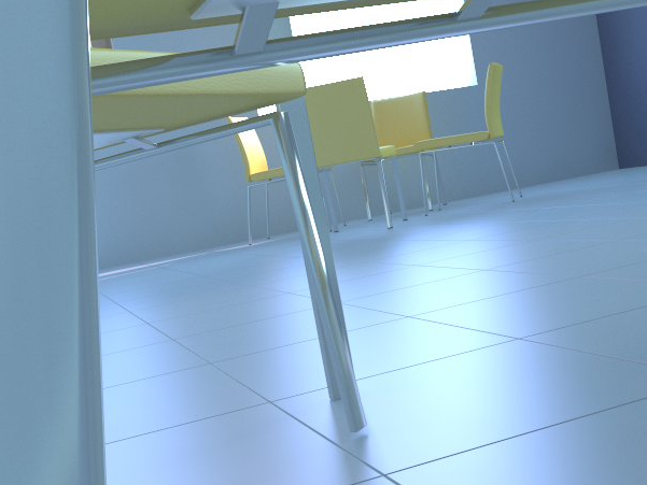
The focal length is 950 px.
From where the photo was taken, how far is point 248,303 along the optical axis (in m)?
2.32

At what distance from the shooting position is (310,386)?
122cm

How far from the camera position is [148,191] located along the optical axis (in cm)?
555

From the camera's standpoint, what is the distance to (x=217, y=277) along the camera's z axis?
329 centimetres

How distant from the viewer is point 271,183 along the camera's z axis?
17.8 feet

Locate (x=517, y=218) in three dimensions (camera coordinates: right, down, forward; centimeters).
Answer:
(72, -9, 353)

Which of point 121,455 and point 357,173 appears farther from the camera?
point 357,173

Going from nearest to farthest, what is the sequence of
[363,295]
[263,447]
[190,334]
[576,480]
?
[576,480] < [263,447] < [190,334] < [363,295]

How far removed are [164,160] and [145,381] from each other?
419 cm

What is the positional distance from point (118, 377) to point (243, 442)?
619 mm

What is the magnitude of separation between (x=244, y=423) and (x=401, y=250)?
2022 millimetres

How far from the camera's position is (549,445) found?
2.62 ft

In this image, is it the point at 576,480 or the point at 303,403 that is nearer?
the point at 576,480

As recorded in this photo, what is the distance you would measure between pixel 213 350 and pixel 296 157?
2.63 feet

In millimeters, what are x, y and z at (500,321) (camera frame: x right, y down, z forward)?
(269, 120, 1442)

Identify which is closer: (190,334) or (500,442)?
(500,442)

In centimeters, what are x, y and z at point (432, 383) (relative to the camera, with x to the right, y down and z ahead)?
(13, 17, 111)

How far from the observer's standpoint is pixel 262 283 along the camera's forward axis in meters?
2.79

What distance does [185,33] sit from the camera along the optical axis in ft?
18.4

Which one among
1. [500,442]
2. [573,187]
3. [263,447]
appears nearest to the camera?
[500,442]

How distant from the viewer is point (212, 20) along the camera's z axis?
43cm

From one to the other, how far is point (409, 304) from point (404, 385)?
0.67 meters

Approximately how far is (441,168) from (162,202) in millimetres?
1788
